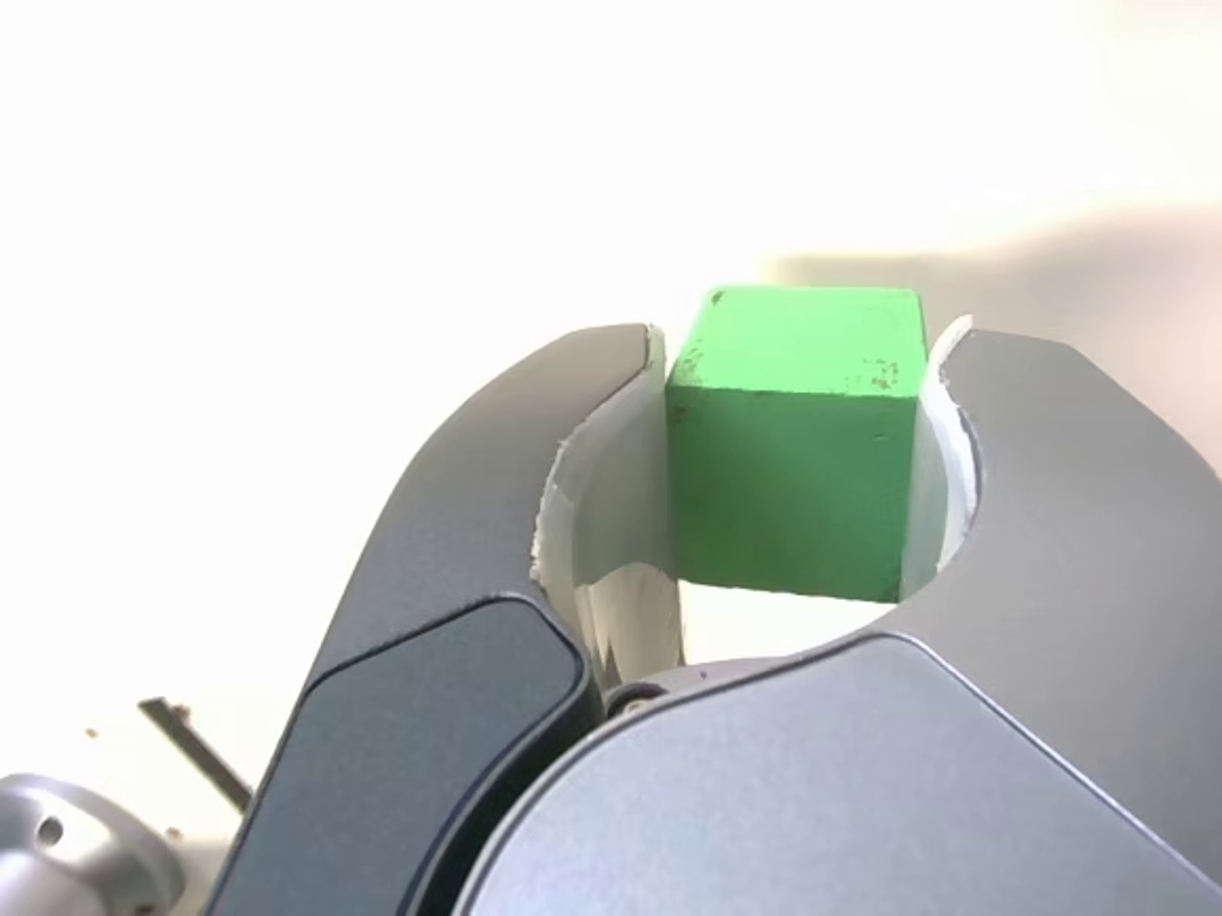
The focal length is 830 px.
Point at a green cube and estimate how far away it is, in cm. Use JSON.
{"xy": [794, 383], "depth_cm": 11.2}
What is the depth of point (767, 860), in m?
0.051
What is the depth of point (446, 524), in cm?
8.4
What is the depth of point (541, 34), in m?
0.175
